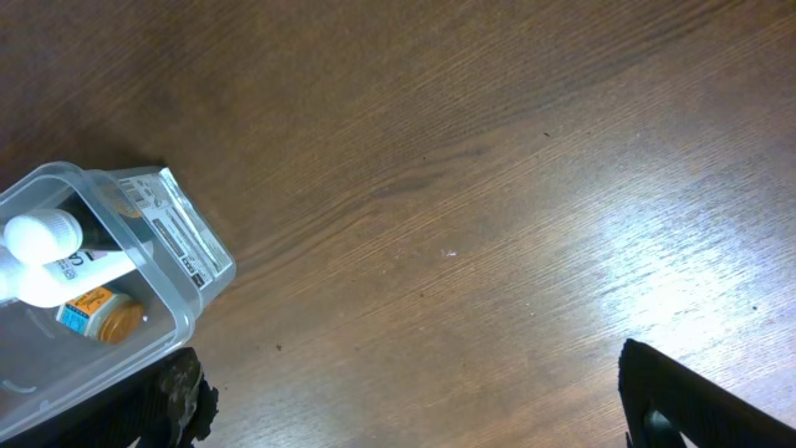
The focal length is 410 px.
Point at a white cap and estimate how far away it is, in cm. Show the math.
Position in the image: (42, 232)
Opposite edges: (35, 209), (50, 260)
Size in pixels = √((50 − 35)² + (260 − 209)²) = 53 px
Actual size ≈ 3.0 cm
Distance = focal length × actual size / size in pixels = 410 × 3.0 / 53 = 23.2 cm
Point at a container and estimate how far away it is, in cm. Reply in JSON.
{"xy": [59, 366], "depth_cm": 39.0}
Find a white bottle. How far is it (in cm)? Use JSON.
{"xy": [45, 285], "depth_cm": 24.9}
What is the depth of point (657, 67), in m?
0.283
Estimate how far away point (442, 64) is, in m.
0.293
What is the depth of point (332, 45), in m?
0.296
